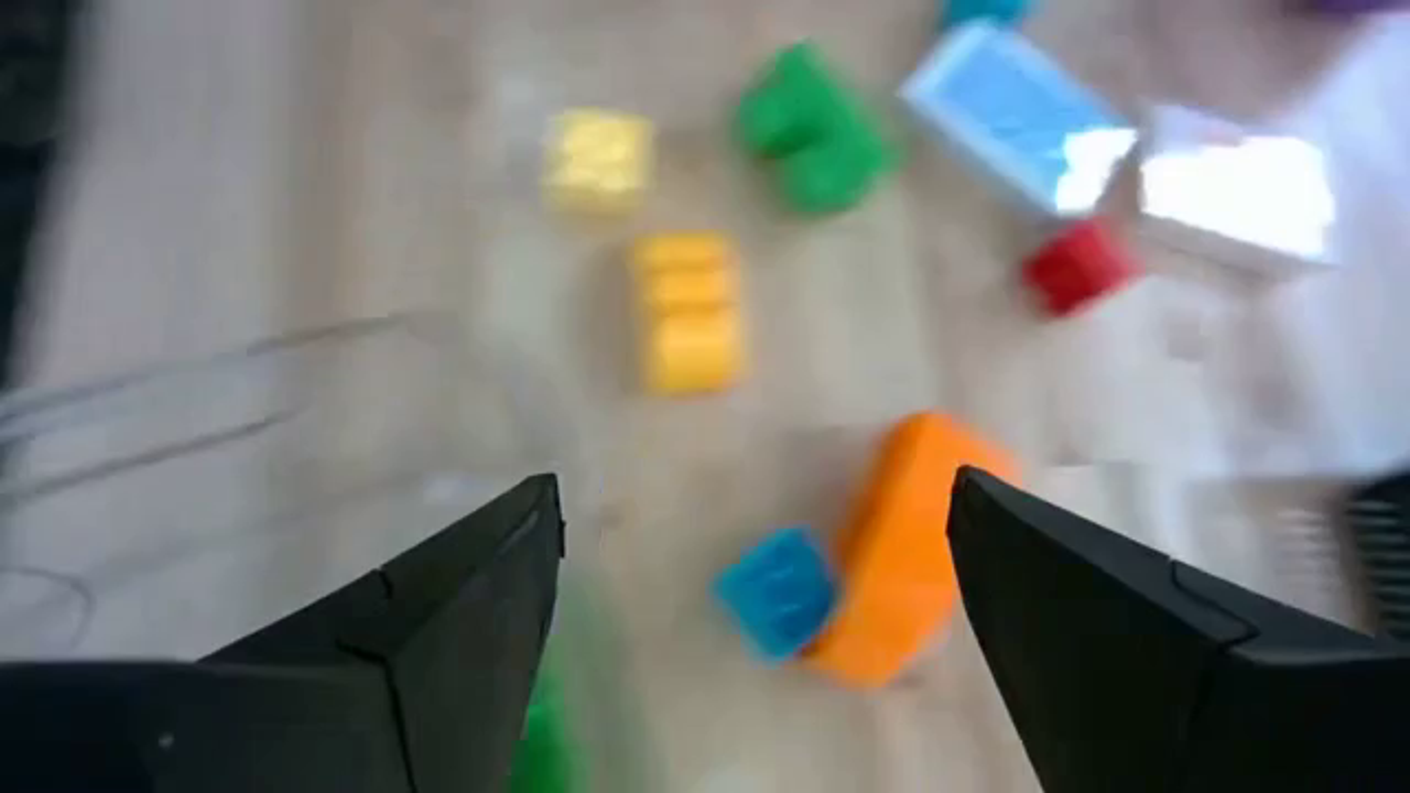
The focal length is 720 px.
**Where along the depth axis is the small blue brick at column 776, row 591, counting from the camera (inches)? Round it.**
9 inches

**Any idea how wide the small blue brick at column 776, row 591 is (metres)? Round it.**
0.04 metres

